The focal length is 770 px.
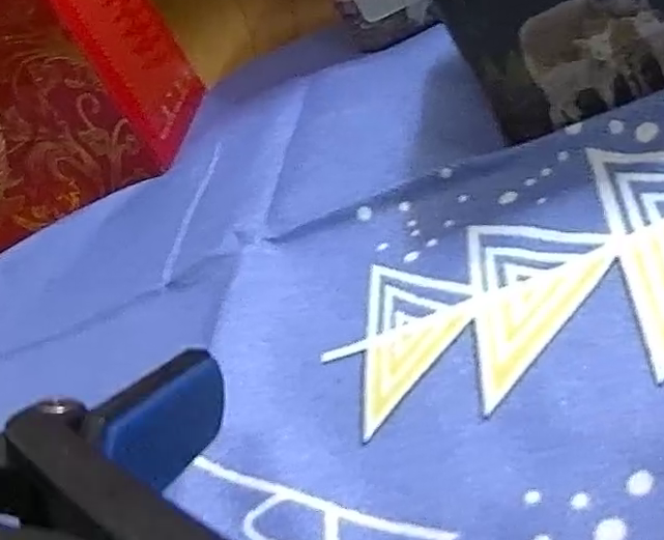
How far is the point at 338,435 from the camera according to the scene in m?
0.221

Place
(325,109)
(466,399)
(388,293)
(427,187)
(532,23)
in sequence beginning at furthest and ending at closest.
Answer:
(325,109) > (427,187) > (388,293) > (532,23) > (466,399)

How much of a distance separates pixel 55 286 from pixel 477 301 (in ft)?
0.819

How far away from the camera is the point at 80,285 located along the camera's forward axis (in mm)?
379

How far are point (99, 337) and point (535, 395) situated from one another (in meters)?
0.209

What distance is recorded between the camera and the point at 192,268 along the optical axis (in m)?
0.329

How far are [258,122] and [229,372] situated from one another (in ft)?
0.610

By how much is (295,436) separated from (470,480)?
2.38 inches

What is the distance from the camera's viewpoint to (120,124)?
0.432 meters

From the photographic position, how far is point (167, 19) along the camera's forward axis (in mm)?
520

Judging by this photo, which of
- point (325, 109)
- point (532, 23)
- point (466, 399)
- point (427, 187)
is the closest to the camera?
point (466, 399)

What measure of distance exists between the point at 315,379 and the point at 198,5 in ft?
1.173

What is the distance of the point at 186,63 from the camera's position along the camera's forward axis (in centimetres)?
50.6

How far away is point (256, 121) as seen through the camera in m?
0.408

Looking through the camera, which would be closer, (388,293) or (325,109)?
(388,293)

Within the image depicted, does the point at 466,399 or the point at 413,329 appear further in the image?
the point at 413,329

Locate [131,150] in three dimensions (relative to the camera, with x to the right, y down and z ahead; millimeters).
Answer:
(-120, -67, 443)

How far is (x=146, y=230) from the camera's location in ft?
1.266

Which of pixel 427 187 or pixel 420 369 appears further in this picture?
pixel 427 187

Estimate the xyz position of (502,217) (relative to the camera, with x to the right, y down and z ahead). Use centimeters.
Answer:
(5.6, -1.7, 24.9)

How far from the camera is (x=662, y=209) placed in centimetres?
21.1

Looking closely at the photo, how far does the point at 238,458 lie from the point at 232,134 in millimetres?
227

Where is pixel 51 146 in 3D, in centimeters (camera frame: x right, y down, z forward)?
(-17.2, -6.9, 44.3)
